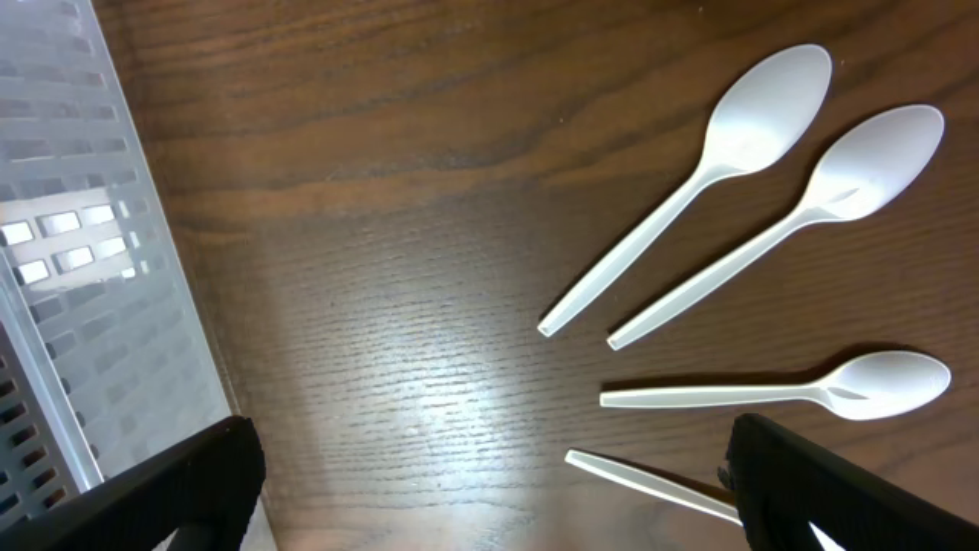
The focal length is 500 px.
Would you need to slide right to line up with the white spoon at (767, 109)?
yes

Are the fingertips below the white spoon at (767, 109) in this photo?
yes

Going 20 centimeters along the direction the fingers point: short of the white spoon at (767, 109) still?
no

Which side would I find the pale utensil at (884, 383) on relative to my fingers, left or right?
right

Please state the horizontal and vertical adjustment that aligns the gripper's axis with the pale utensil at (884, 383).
19.2 centimeters to the right; 7.6 centimeters down

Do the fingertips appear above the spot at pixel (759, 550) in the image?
yes

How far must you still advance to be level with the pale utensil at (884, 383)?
about 12.3 centimeters

